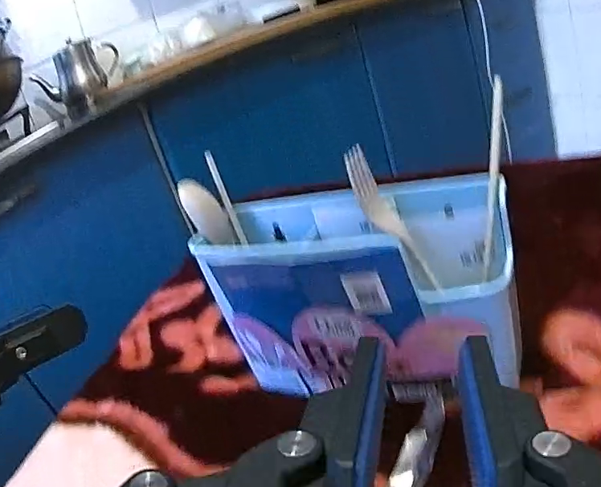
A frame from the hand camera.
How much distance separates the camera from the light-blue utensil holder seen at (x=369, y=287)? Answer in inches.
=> About 9.5 in.
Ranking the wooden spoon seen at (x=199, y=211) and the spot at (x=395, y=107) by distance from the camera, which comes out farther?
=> The more distant is the spot at (x=395, y=107).
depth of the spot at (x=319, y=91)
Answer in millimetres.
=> Estimated at 923 mm.
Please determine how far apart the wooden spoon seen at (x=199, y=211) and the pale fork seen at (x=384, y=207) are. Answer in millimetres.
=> roughly 124 mm
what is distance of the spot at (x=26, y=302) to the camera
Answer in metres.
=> 0.682 m from the camera.
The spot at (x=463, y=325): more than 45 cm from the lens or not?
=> No.
